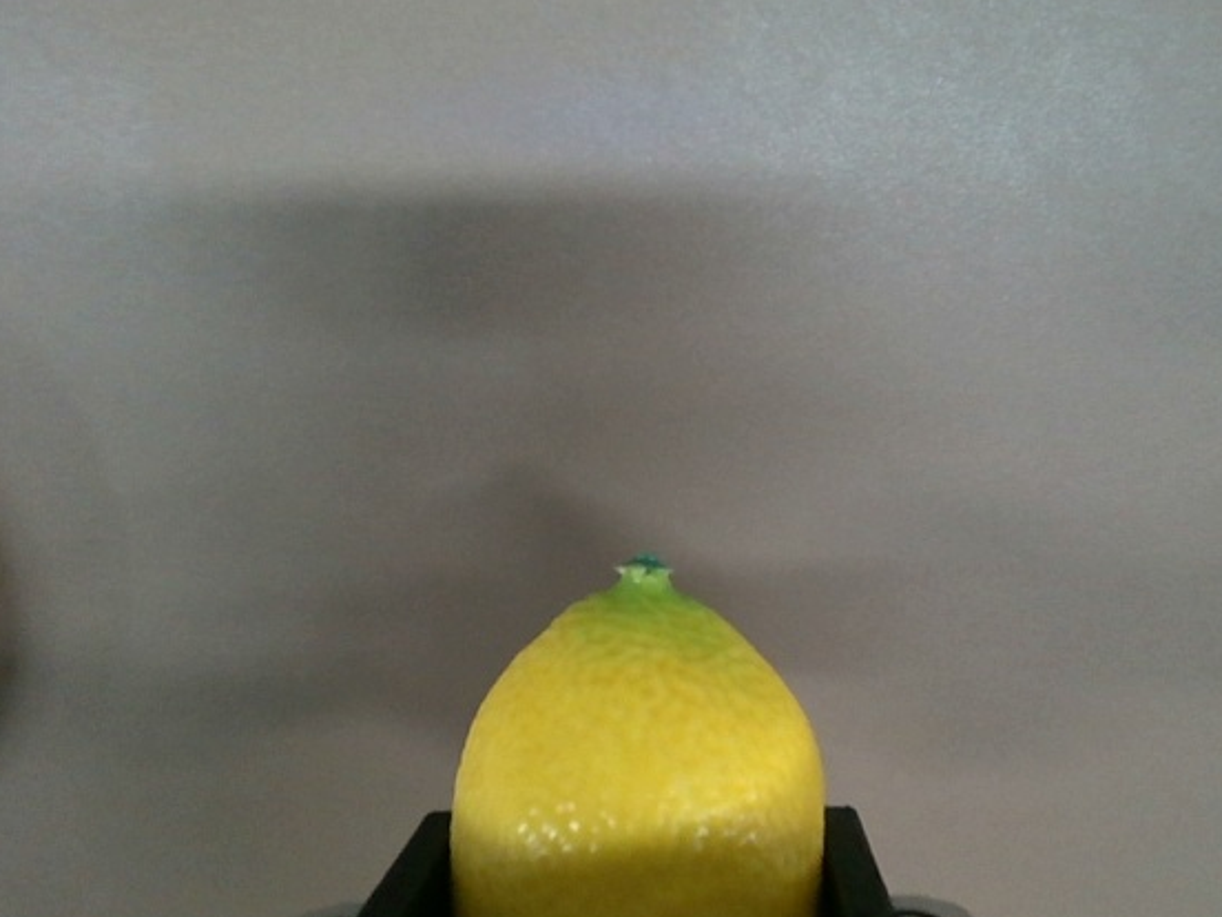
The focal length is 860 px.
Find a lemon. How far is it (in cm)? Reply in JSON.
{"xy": [640, 796], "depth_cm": 11.4}
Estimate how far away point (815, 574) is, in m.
0.232
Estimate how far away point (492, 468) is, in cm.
22.3
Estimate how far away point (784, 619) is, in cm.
23.8
